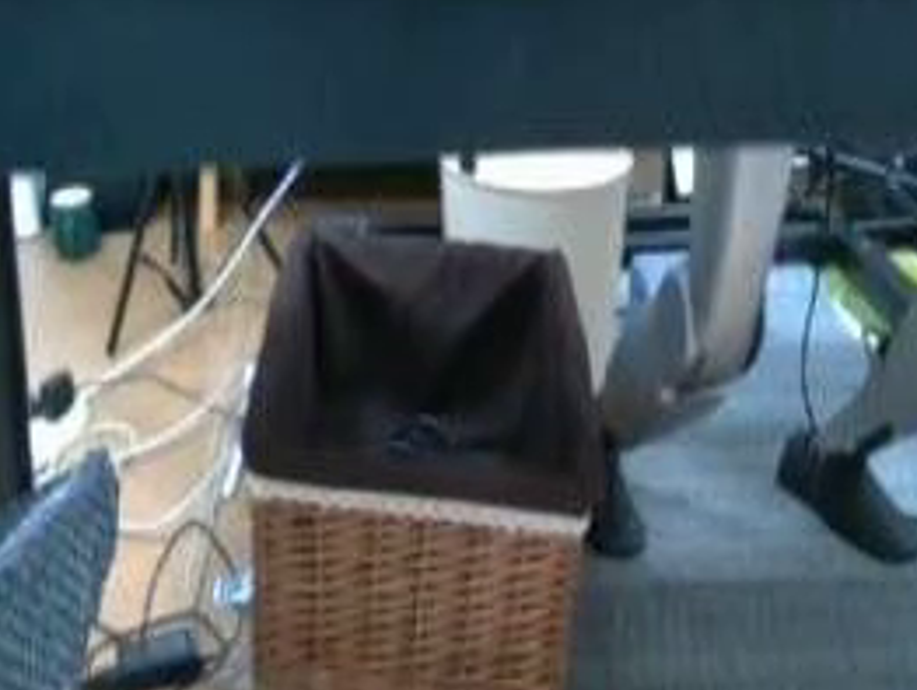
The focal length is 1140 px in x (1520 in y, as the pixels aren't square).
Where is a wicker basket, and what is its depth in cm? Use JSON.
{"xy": [397, 607], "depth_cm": 105.0}
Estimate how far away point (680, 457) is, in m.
1.48
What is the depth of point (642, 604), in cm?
125.6
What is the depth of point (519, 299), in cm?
136.7
